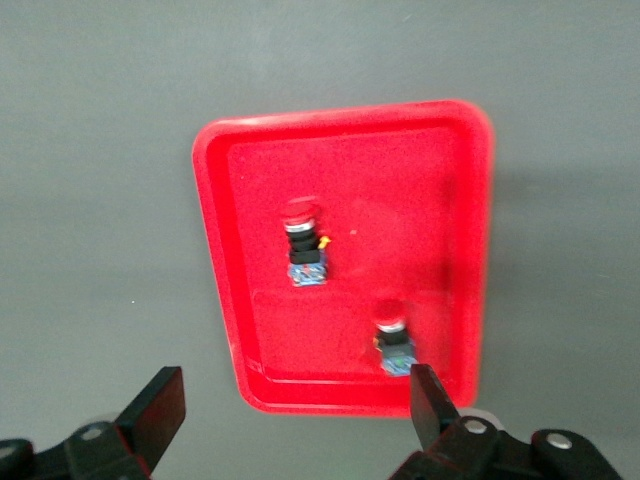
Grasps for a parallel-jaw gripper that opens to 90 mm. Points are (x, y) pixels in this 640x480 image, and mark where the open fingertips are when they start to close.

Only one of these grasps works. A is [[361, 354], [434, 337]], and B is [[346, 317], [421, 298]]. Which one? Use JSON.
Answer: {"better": "A", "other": "slips"}

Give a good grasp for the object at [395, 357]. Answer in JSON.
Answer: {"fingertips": [[368, 345], [421, 332]]}

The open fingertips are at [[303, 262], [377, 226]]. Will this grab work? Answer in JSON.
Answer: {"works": false, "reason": "finger_hits_object"}

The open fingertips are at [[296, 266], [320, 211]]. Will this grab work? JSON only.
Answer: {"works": false, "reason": "too_narrow"}

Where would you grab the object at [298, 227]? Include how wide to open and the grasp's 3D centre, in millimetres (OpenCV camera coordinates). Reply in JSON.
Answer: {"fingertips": [[282, 244], [336, 242]], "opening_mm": 56, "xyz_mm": [-14, -1, 393]}

